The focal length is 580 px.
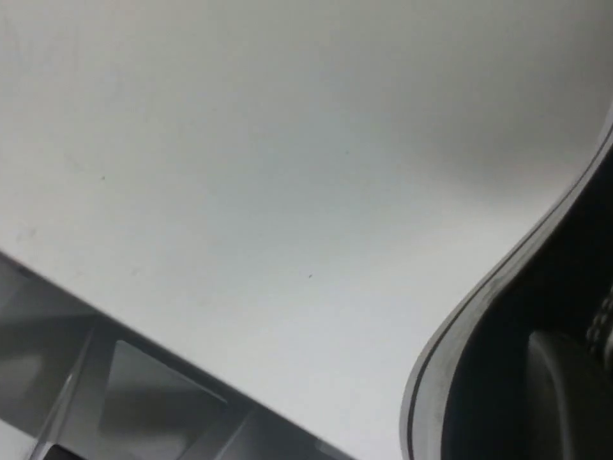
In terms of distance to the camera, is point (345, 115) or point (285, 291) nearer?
point (345, 115)

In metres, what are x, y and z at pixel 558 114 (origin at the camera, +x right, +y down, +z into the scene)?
(0.107, -0.049, 0.241)

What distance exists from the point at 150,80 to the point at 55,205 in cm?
7.4

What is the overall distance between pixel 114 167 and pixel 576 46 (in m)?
0.205

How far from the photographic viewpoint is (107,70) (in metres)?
0.258

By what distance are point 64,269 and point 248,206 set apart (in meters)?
0.095

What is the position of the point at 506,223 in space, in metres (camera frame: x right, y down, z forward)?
(0.090, -0.003, 0.255)

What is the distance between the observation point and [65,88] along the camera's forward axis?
262mm

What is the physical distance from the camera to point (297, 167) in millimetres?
259

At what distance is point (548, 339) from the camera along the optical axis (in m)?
0.101

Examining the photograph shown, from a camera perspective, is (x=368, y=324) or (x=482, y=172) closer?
(x=482, y=172)

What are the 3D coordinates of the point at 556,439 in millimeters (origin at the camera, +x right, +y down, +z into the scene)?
(35, 30, 80)

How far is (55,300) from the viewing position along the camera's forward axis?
0.297 m

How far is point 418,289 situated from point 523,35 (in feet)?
0.388

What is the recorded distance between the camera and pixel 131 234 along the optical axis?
276mm

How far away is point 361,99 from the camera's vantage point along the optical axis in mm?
248

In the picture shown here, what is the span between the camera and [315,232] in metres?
0.265

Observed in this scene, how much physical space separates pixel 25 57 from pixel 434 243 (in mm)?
197

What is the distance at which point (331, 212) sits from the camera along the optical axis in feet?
0.861

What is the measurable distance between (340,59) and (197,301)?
130 millimetres
